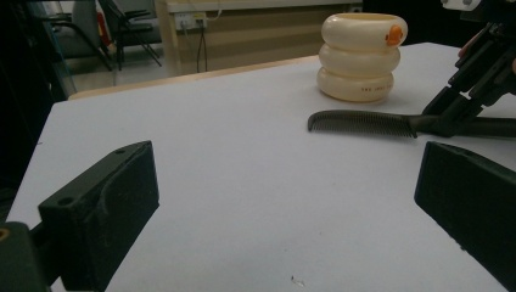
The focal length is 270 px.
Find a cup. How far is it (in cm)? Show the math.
Location: (364, 37)
Edges: (319, 52), (398, 61)
Apparent span = sqrt((398 - 319)^2 + (61 - 52)^2) = 80 px
Actual span ≈ 9.7 cm
Distance = focal length * actual span / apparent span = 270 * 9.7 / 80 = 32.7 cm
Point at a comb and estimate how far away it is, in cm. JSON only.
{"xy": [342, 121], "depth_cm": 29.9}
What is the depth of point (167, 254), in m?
0.162
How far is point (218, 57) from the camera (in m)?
1.615
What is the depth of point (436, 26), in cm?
123.0
